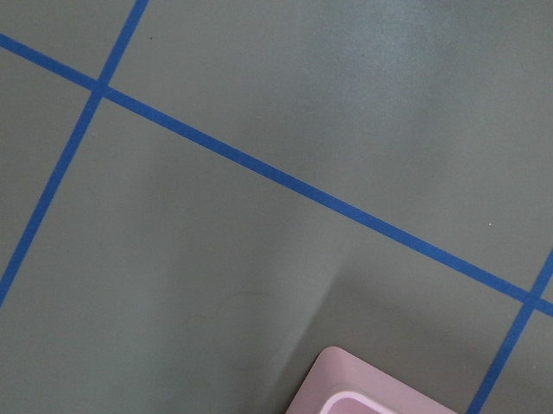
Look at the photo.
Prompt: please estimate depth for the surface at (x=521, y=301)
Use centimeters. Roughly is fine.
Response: about 33 centimeters

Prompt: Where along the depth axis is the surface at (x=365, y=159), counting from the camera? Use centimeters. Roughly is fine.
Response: about 33 centimeters

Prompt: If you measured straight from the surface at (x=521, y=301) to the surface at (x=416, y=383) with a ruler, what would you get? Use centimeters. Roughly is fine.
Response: about 11 centimeters

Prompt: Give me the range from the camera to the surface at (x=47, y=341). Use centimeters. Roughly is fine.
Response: about 34 centimeters

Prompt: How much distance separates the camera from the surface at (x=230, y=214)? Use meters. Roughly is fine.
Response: about 0.34 meters

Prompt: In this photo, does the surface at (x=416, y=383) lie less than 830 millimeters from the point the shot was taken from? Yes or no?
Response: yes

